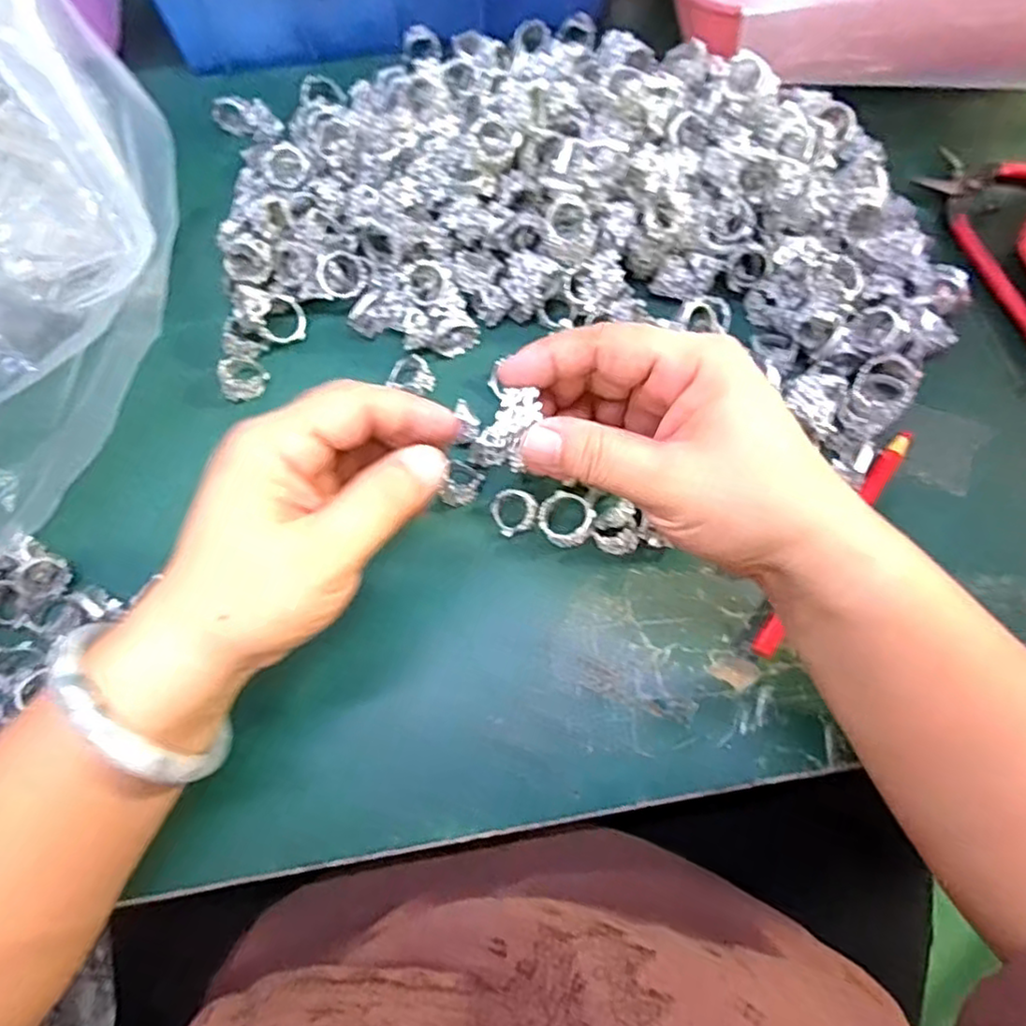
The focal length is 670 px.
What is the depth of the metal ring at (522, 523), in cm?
32.7
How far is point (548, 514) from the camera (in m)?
0.32
